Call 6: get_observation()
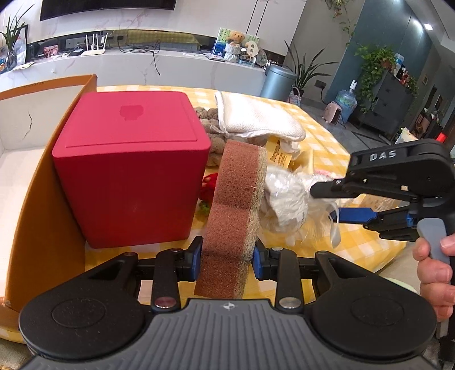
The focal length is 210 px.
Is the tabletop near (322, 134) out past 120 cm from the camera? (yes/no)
No

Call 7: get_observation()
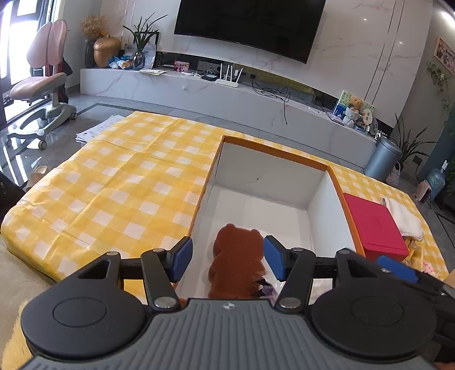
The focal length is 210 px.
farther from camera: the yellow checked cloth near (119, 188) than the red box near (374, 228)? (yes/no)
Yes

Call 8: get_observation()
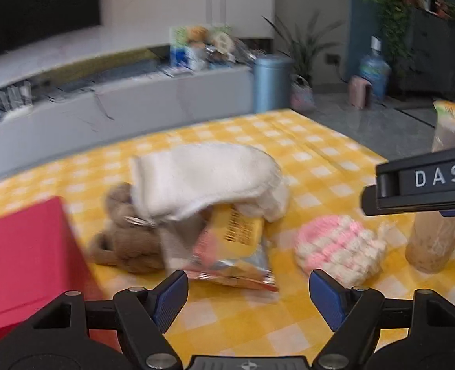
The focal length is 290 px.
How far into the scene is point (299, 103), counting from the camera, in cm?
183 cm

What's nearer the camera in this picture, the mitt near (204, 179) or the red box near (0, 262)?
The red box

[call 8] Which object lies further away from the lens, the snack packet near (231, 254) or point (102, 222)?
Point (102, 222)

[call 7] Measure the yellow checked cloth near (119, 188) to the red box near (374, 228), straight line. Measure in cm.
43 cm

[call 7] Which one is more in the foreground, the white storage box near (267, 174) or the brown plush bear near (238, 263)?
The brown plush bear

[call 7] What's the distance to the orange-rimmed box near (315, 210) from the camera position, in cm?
38 cm

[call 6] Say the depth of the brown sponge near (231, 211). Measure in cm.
13 cm

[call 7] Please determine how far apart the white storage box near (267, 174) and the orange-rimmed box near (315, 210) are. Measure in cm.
12 cm

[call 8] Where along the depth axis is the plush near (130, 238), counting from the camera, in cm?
26 cm

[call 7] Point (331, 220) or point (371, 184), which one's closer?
Point (331, 220)

